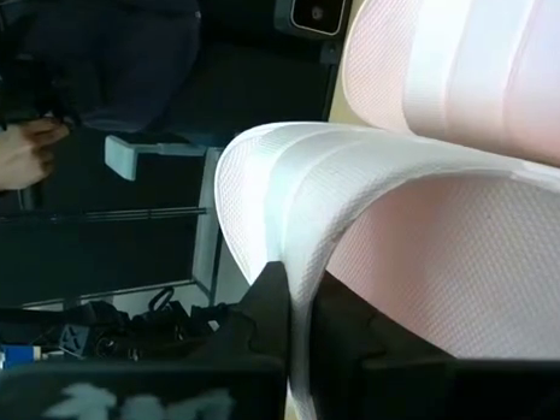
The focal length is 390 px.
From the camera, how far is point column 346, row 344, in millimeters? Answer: 65
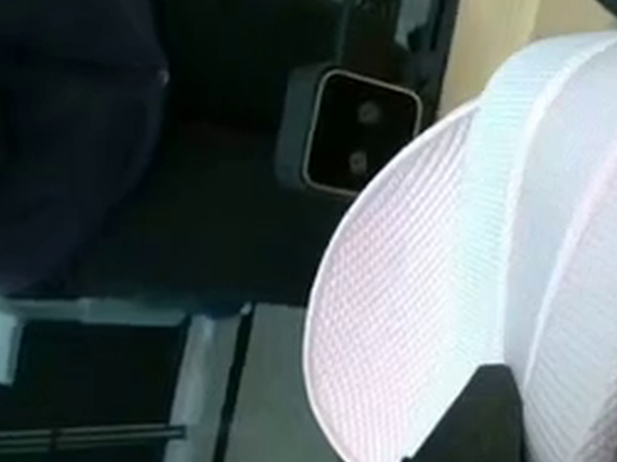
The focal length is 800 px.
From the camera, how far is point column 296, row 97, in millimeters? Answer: 293
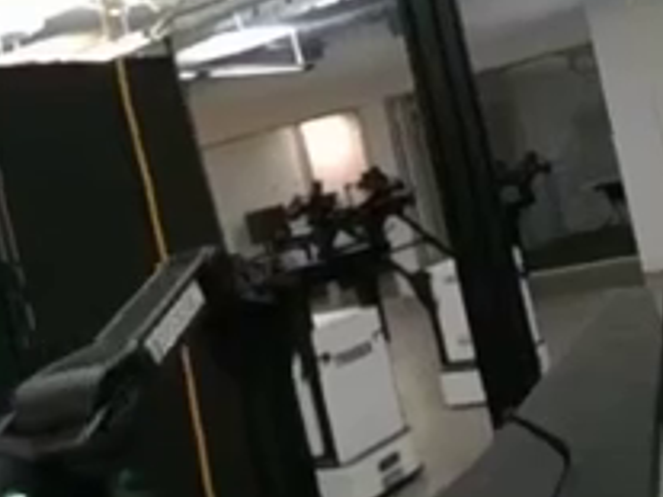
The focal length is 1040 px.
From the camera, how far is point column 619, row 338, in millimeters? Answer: 87
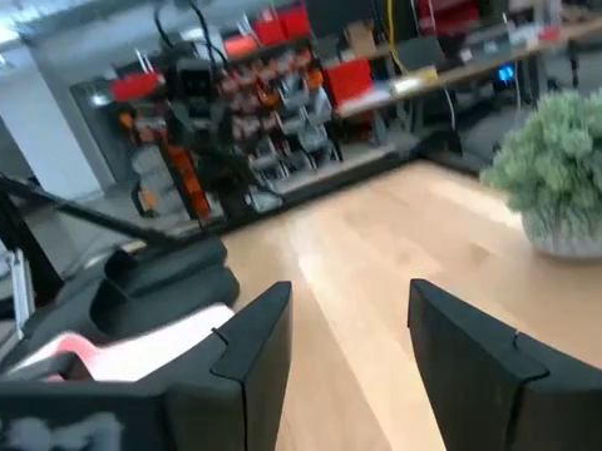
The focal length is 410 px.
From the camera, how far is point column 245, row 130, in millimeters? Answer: 617
